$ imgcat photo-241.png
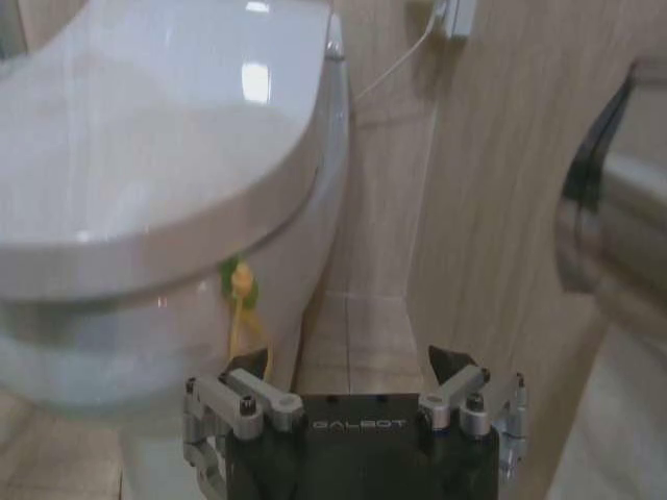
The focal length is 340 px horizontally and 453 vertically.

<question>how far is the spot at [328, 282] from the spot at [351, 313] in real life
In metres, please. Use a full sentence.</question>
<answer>The spot at [351, 313] and the spot at [328, 282] sit about 0.093 meters from each other.</answer>
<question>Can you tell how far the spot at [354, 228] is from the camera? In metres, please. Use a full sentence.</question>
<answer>Relative to the camera, the spot at [354, 228] sits at a depth of 0.934 meters.</answer>
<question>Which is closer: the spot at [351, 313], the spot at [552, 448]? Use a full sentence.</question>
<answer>The spot at [351, 313] and the spot at [552, 448] differ in depth, and the closer of them is the spot at [552, 448].</answer>
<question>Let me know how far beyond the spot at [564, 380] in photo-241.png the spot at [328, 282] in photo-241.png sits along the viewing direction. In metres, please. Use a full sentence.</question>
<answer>Relative to the spot at [564, 380] in photo-241.png, the spot at [328, 282] in photo-241.png is further back by 0.565 meters.</answer>
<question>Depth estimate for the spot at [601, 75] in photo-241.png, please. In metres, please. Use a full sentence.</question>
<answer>From the lens, the spot at [601, 75] in photo-241.png is about 0.388 meters away.</answer>
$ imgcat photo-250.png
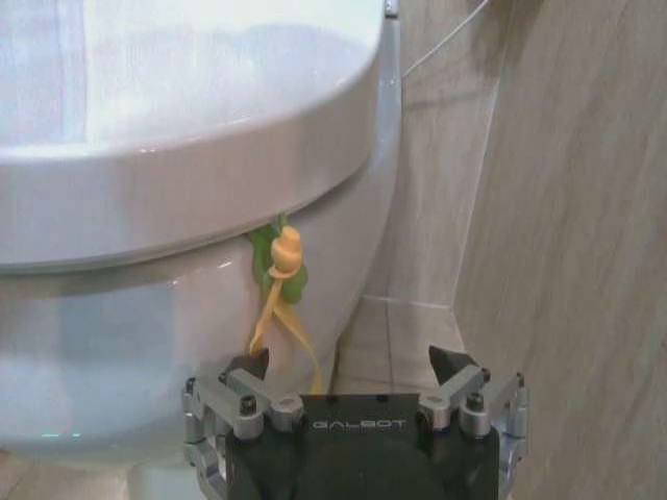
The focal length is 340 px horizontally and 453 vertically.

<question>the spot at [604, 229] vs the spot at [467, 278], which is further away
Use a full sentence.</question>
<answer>Measured from the camera, the farther of the spot at [604, 229] and the spot at [467, 278] is the spot at [467, 278].</answer>
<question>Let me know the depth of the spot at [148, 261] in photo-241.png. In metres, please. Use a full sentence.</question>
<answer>The distance from the camera to the spot at [148, 261] in photo-241.png is 0.185 meters.</answer>
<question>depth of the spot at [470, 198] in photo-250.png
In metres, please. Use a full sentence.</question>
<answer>The camera sees the spot at [470, 198] in photo-250.png at a depth of 0.779 meters.</answer>
